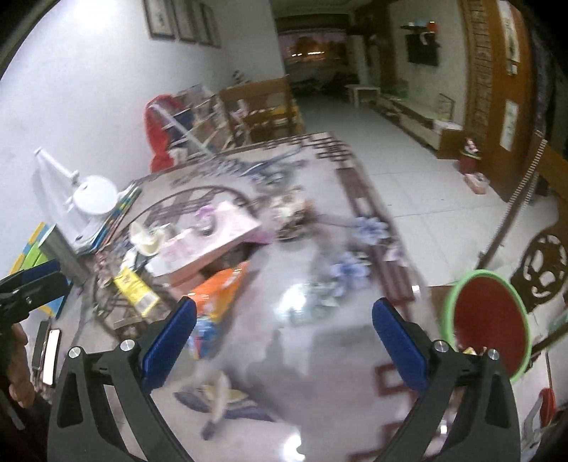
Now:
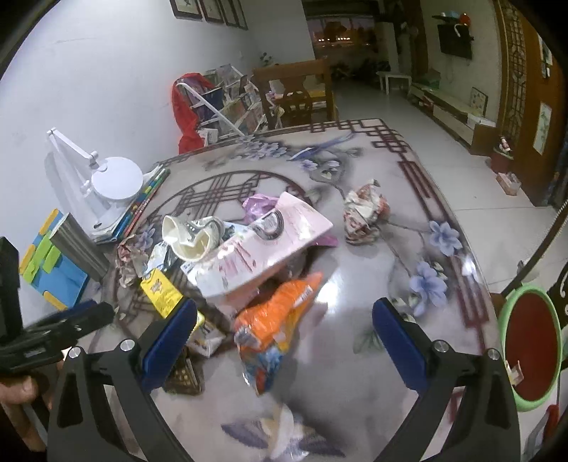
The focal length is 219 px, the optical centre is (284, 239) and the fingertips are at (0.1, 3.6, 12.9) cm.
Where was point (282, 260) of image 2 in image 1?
[214, 251]
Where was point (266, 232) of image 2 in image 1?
[201, 230]
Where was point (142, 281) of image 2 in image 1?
[115, 278]
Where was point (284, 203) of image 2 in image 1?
[221, 209]
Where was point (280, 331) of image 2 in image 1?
[208, 303]
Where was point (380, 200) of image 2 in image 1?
[304, 202]
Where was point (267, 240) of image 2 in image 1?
[202, 236]
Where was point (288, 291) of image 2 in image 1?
[220, 276]
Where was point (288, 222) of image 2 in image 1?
[221, 222]
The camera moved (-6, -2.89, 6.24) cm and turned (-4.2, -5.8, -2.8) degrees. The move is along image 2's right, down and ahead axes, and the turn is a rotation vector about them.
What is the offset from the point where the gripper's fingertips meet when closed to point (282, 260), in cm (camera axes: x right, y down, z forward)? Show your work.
In image 1: (214, 251)
Lens distortion: too large to triangulate
Estimated depth ≈ 21.2 cm
Right of the camera = (x - centre x) · depth / focal length = (282 - 284) · 21.2 / 219 = -0.2 cm
Down from the camera = (y - centre y) · depth / focal length = (260 - 239) · 21.2 / 219 = 2.0 cm
From the fingertips = (right, down, depth) - fingertips = (-0.2, 2.0, 21.2) - (0.1, 3.6, 12.9) = (-0.3, -1.6, 8.3) cm
If I closed now, would that point be between the fingertips? no
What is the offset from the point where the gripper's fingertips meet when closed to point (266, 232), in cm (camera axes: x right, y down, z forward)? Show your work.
In image 1: (201, 230)
Lens distortion: too large to triangulate
Estimated depth ≈ 20.9 cm
Right of the camera = (x - centre x) · depth / focal length = (266 - 284) · 20.9 / 219 = -1.7 cm
Down from the camera = (y - centre y) · depth / focal length = (232 - 239) · 20.9 / 219 = -0.7 cm
From the fingertips = (right, down, depth) - fingertips = (-1.7, -0.7, 20.9) - (0.1, 3.6, 12.9) = (-1.8, -4.3, 8.0) cm
If I closed now, would that point be between the fingertips? no
